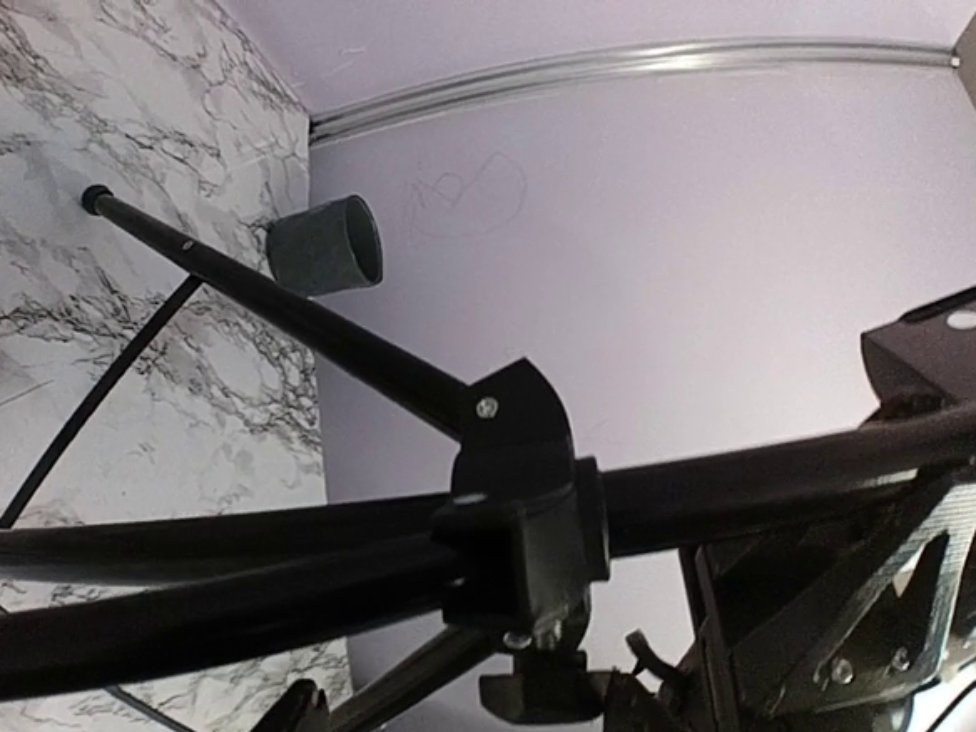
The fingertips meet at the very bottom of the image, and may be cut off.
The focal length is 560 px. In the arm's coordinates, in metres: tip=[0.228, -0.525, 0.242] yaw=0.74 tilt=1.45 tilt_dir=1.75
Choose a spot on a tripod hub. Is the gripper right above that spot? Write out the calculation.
Tripod hub: pixel (523, 502)
Going straight down, the gripper lands at: (463, 706)
Gap right in the image ≈ -0.027 m (measured parallel to the ground, though from here the point appears right of the landing spot)
Gap up in the image ≈ 0.029 m
Image right, in the arm's axes = (cos(yaw), sin(yaw)) = (cos(0.74), sin(0.74)) = (0.738, 0.674)
Image up, in the arm's axes = (-sin(yaw), cos(yaw)) = (-0.674, 0.738)
Move = gap right × image right + gap up × image up = -0.027 × (0.738, 0.674) + 0.029 × (-0.674, 0.738) = (-0.039, 0.003) m
New position = tip + move = (0.228, -0.525) + (-0.039, 0.003) = (0.189, -0.522) m
Length of the move = √((-0.039)² + 0.003²) = 0.039 m
Lined up (within 0.02 m)? 0.039 ≥ 0.02, so no
